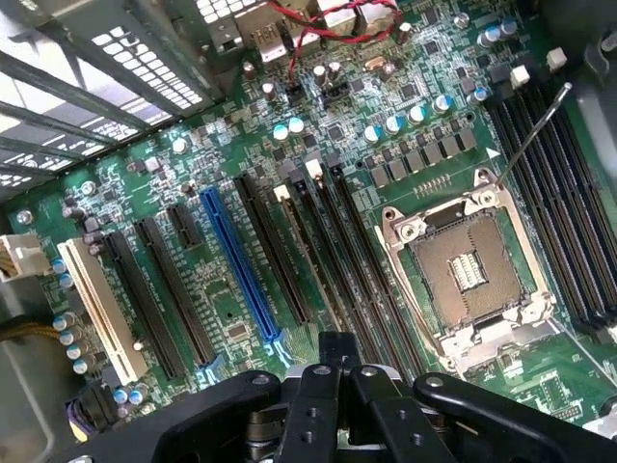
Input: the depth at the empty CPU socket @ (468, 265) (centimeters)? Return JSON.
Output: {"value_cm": 21}
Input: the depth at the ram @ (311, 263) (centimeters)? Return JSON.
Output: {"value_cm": 22}
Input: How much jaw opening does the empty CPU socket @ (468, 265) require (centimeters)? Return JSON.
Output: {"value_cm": 8}
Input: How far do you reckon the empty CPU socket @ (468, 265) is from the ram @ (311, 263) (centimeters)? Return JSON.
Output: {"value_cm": 9}
